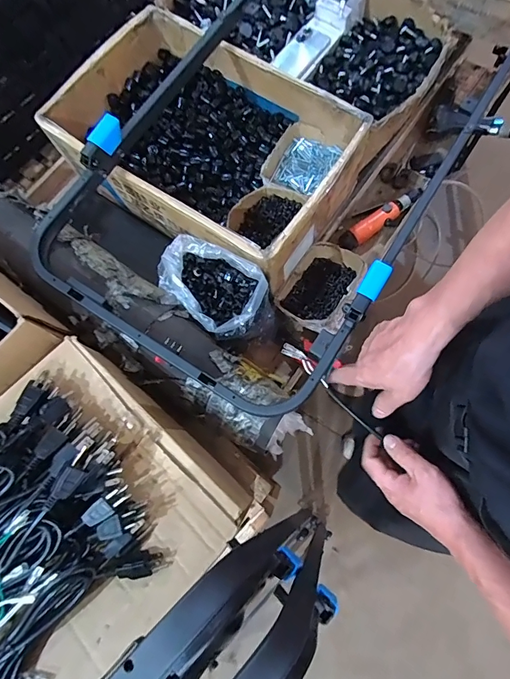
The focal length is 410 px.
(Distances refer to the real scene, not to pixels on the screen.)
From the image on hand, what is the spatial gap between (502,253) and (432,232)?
132.1cm

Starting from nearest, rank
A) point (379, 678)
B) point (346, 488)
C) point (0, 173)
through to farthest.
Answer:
1. point (346, 488)
2. point (379, 678)
3. point (0, 173)

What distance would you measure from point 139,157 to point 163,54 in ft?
0.83

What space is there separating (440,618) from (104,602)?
1.36 m

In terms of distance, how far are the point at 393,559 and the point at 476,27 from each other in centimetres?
156.8

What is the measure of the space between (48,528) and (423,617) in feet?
4.70

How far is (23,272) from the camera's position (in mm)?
672

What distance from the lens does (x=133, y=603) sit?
0.49 meters

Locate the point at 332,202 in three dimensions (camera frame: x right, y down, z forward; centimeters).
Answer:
(14.2, -25.0, 72.7)

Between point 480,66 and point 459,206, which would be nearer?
point 480,66

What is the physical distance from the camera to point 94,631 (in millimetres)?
486

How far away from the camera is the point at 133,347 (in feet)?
2.03

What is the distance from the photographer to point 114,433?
542mm

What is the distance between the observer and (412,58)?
86.0 centimetres

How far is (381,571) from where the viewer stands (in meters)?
1.42

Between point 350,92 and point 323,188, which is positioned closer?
point 323,188

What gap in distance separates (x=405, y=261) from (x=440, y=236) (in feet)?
0.61

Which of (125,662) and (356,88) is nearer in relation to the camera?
(125,662)

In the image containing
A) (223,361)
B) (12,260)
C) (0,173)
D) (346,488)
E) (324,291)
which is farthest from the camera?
(0,173)

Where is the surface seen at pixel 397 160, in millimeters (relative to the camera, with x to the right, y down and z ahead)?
(335, -421, 926)

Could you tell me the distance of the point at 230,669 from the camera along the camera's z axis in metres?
1.28

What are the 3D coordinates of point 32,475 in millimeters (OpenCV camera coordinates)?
(-256, 158, 489)

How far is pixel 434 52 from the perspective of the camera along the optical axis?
2.730 feet
